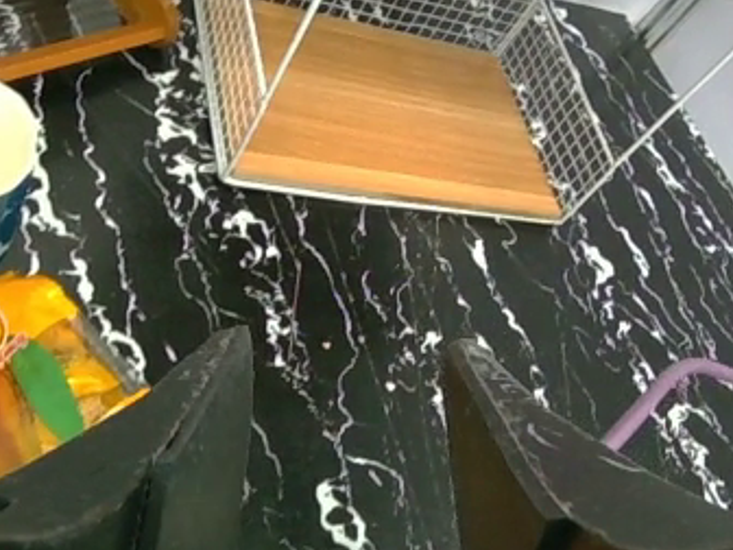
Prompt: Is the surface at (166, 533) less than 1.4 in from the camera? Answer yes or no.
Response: No.

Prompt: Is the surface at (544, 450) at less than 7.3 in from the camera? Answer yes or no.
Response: Yes.

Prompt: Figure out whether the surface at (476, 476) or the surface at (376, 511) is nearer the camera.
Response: surface at (476, 476)

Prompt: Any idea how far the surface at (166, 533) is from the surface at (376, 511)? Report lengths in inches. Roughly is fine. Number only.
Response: 17

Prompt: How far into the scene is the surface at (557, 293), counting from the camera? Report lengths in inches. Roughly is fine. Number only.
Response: 26

